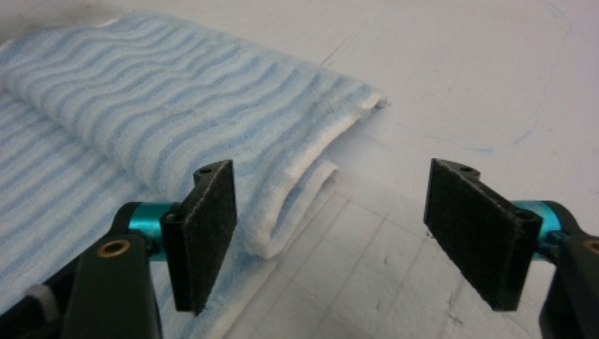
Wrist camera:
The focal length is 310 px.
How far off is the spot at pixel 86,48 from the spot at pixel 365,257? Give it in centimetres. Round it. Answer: Best guess: 25 cm.
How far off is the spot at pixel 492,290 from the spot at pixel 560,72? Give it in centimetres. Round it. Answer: Best guess: 19 cm.
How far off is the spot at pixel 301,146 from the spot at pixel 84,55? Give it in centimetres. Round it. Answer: Best guess: 19 cm.
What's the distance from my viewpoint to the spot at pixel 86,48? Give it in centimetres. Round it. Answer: Around 23 cm.
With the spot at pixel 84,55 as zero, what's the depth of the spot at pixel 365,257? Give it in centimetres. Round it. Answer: Roughly -9 cm.
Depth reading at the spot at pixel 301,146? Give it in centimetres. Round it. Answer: The camera is 16 cm from the spot at pixel 301,146.
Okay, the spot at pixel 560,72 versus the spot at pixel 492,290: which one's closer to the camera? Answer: It looks like the spot at pixel 492,290 is nearer.
